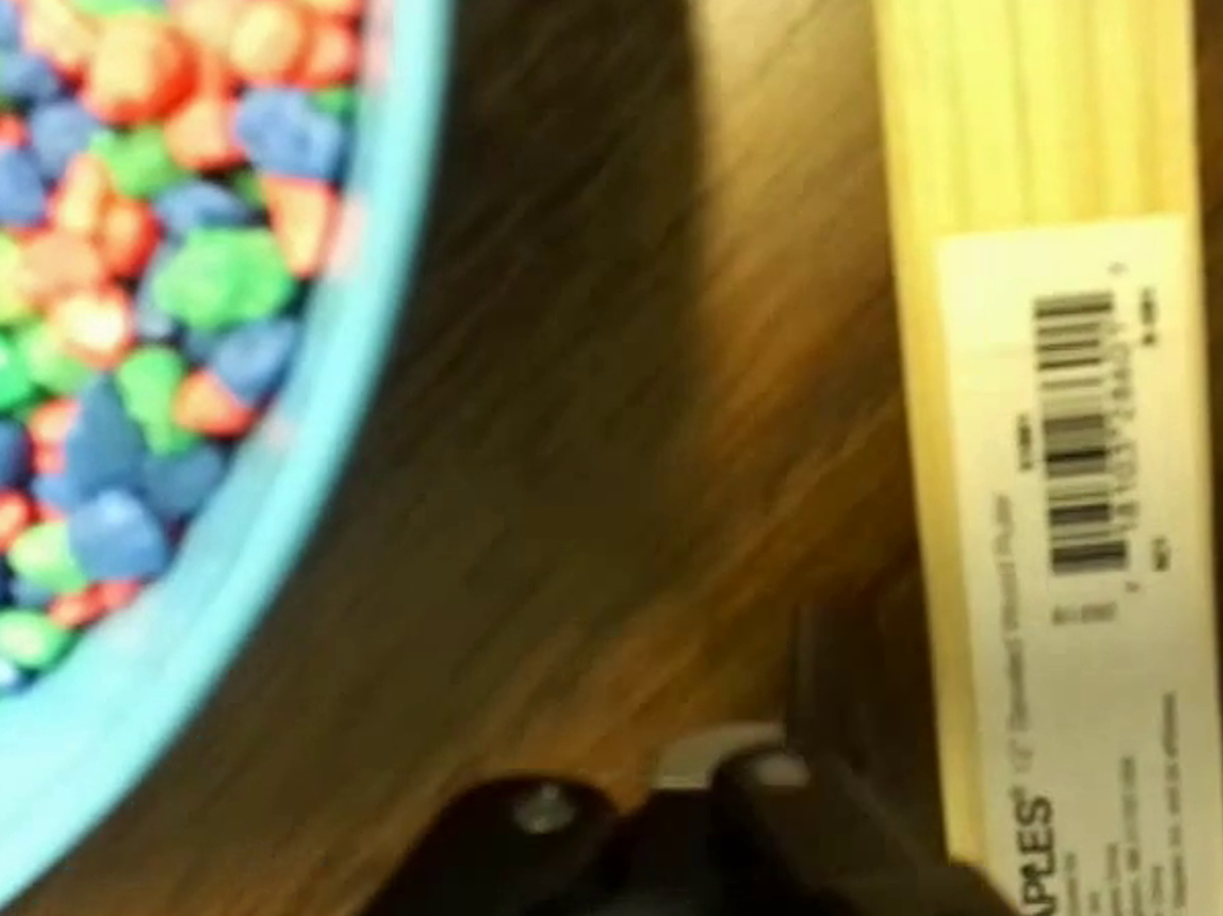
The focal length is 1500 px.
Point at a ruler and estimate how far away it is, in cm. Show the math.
Pixel: (1060, 402)
Endpoints: (908, 406), (1207, 393)
Size in pixels = √((1207 - 908)² + (406 - 393)²) = 299 px
True size ≈ 3.1 cm
Distance = focal length × true size / size in pixels = 1500 × 3.1 / 299 = 15.6 cm
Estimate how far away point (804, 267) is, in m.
0.16
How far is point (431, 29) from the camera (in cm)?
8.9
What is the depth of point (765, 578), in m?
0.17
